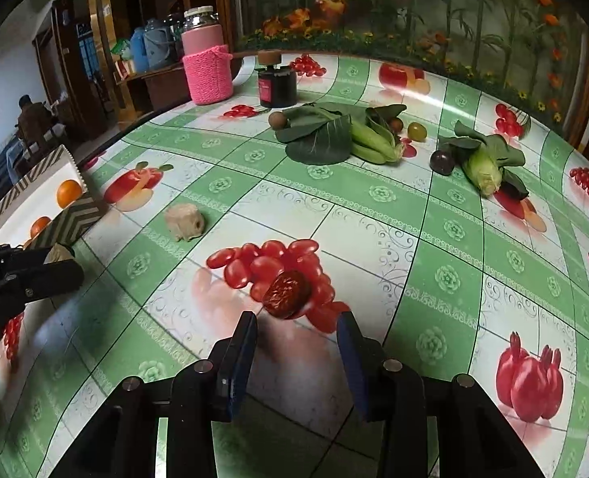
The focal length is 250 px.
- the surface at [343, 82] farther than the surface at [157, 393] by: 12.6 in
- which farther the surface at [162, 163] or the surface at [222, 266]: the surface at [162, 163]
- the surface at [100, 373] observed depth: 4.0 in
